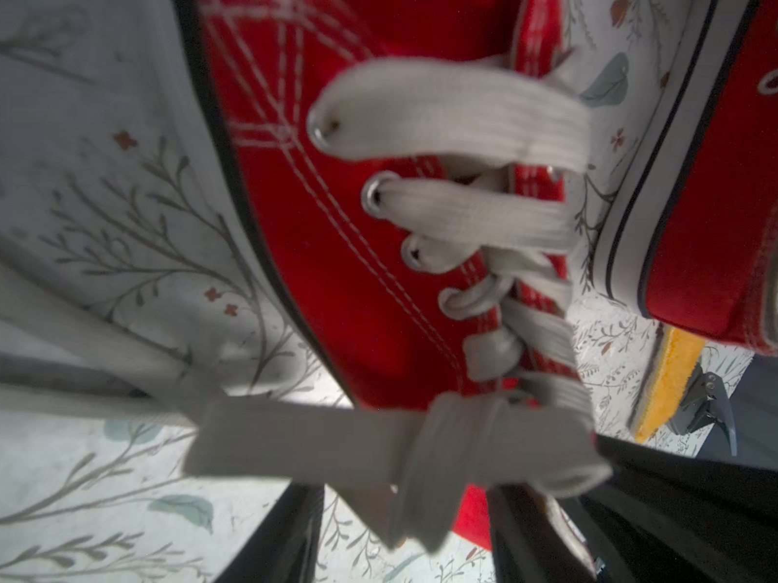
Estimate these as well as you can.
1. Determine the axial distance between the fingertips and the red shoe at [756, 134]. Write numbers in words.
Eight centimetres.
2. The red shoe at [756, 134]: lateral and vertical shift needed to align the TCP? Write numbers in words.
Right fourteen centimetres; up eight centimetres.
